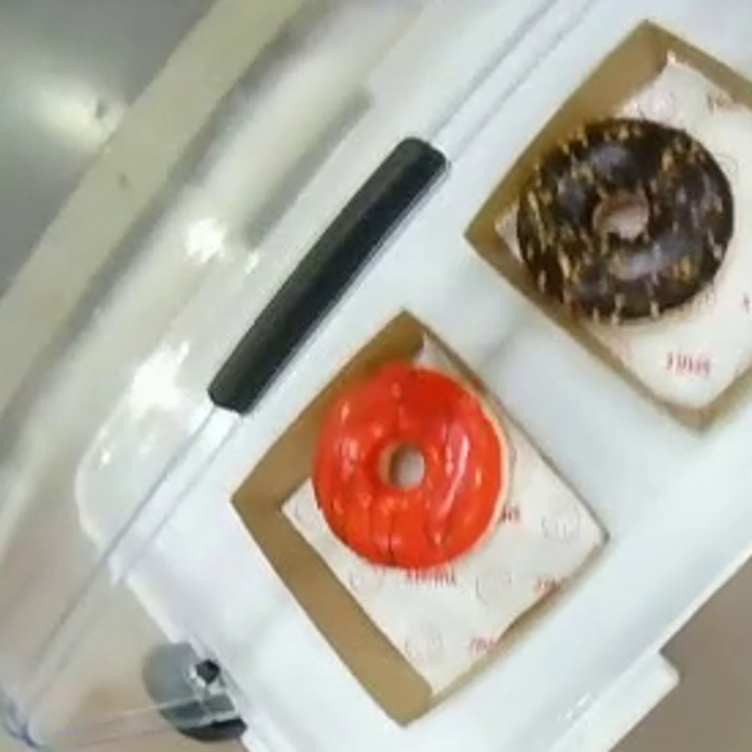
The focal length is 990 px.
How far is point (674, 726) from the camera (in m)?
0.43
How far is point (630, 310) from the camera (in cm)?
40.0
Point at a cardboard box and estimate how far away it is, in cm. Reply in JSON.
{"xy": [646, 50], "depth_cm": 40.2}
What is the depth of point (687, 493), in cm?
41.7
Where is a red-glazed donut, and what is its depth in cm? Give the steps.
Pixel: (422, 526)
Endpoints: (394, 567), (426, 370)
Size in pixels = √((426 - 394)² + (567 - 370)²) = 200 px
True size ≈ 8.7 cm
Distance = focal length · true size / size in pixels = 990 · 8.7 / 200 = 43.1 cm
